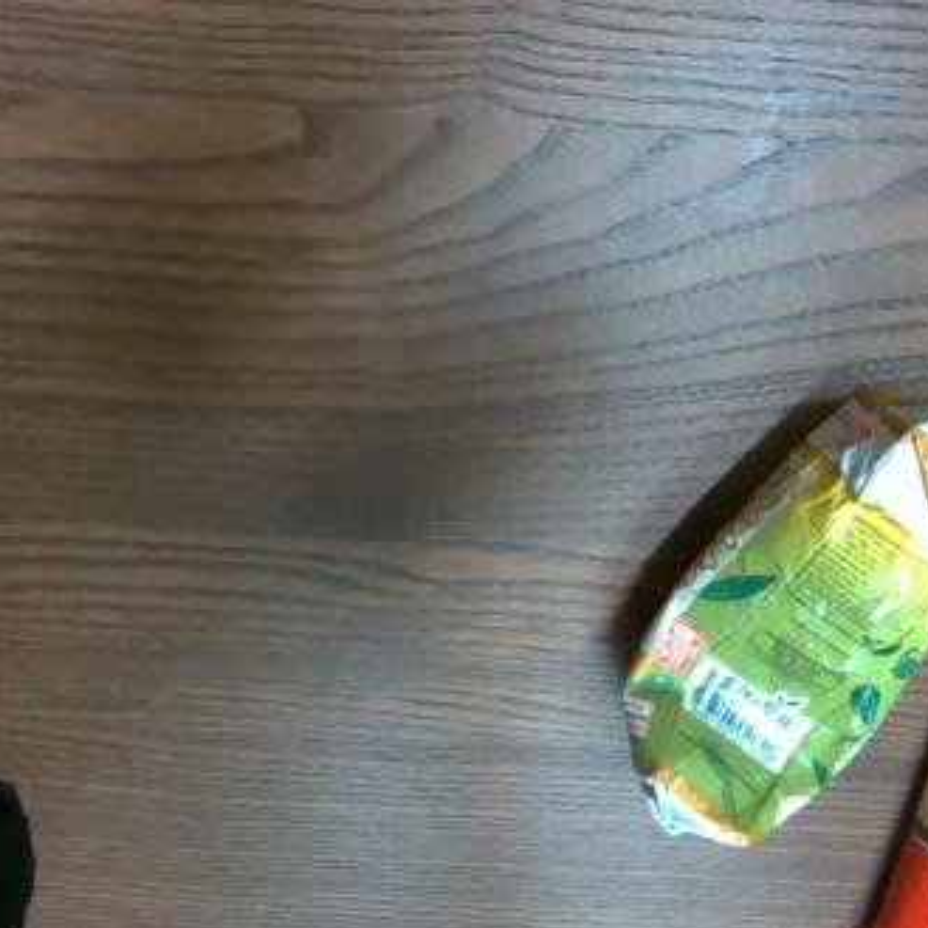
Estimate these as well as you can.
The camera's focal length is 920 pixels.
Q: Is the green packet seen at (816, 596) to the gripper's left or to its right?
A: right
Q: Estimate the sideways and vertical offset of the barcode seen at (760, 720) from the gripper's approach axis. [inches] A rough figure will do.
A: 3 inches to the right and 4 inches down
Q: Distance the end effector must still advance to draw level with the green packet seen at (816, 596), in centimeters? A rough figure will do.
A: 14 centimeters
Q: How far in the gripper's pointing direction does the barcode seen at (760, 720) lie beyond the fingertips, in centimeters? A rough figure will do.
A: 14 centimeters
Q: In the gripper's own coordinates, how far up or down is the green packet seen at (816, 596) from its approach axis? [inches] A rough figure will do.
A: 2 inches down
